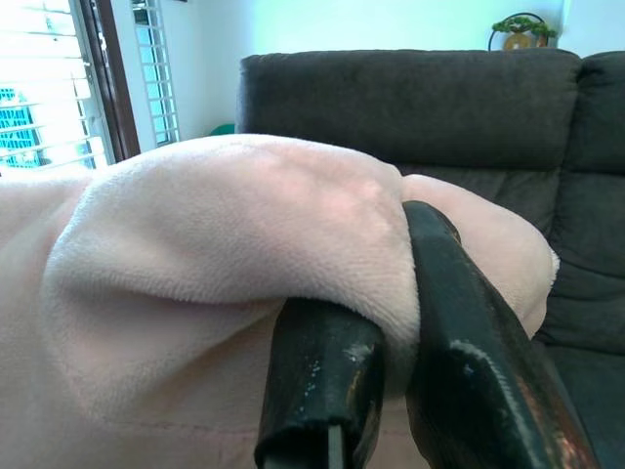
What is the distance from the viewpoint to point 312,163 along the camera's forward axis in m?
0.072

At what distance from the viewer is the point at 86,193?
0.272 feet

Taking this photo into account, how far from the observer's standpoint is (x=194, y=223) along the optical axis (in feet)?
0.210

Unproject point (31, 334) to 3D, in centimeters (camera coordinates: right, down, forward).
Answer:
(-6.1, 2.3, 8.5)

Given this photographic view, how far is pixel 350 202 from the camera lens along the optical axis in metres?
0.067

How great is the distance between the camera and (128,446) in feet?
0.268

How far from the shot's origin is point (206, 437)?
0.084 metres

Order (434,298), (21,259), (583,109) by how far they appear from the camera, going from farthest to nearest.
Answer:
(583,109) > (21,259) > (434,298)

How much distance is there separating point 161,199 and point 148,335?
0.083 feet

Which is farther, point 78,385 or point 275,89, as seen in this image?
point 275,89

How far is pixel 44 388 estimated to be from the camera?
8.2cm

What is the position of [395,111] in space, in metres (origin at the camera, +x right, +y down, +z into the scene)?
(0.165, -0.235, 0.792)

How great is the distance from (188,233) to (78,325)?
0.033 m

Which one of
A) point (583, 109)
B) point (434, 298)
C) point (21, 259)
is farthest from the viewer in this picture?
point (583, 109)

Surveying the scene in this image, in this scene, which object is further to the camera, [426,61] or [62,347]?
[426,61]

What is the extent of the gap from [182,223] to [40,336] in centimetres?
4.5

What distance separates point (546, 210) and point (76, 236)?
85.7 cm

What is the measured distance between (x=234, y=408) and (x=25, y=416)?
0.046 meters

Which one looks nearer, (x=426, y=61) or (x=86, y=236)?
(x=86, y=236)

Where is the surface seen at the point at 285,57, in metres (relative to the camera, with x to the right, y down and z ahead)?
(-0.060, -0.373, 0.858)

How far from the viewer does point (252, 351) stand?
7.5 centimetres

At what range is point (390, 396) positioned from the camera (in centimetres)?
6.5
